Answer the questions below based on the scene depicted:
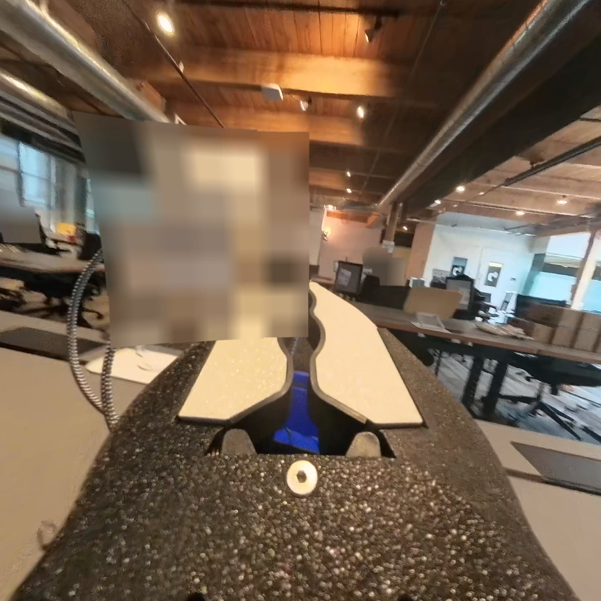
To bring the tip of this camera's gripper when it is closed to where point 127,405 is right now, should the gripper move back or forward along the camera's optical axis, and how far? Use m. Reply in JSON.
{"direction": "forward", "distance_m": 0.283}

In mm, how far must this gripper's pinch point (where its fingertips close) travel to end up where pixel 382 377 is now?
81

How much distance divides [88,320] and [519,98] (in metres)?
5.029

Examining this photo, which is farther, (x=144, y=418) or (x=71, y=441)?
(x=71, y=441)

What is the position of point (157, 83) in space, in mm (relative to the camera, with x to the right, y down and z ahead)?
(-2260, -3437, 3998)

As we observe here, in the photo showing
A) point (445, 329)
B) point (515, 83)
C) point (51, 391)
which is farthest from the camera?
point (515, 83)

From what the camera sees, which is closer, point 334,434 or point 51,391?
point 334,434

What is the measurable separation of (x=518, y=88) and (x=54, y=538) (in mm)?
3761

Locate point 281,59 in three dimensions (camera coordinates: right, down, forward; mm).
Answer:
(-229, -2864, 3002)

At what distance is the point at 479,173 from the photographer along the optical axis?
2941mm

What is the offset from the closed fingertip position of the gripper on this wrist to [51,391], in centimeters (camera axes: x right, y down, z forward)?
(-42.5, 16.5, 28.7)

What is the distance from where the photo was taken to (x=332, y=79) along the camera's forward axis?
9.734ft

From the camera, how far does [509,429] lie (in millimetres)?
599

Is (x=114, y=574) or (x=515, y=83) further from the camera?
(x=515, y=83)

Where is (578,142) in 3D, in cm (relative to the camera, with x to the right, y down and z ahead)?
(398.9, -225.8, 361.2)

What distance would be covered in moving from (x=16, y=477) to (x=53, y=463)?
30 millimetres

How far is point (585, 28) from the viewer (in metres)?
1.744

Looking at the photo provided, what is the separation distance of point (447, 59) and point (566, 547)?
3916mm

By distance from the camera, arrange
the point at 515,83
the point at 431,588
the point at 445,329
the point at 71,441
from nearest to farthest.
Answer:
the point at 431,588 < the point at 71,441 < the point at 445,329 < the point at 515,83

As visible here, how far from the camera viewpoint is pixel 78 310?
8.173 ft

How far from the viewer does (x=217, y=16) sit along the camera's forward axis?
8.747 feet

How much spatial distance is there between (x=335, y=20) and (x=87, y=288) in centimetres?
367.0

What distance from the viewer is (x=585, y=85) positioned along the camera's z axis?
5.705 feet

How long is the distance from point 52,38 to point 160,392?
386.0cm

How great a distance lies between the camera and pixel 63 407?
0.398 m

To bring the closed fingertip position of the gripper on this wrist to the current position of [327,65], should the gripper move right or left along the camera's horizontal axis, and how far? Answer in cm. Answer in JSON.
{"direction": "right", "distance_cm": 31.4}

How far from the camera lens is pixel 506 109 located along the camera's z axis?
8.466 feet
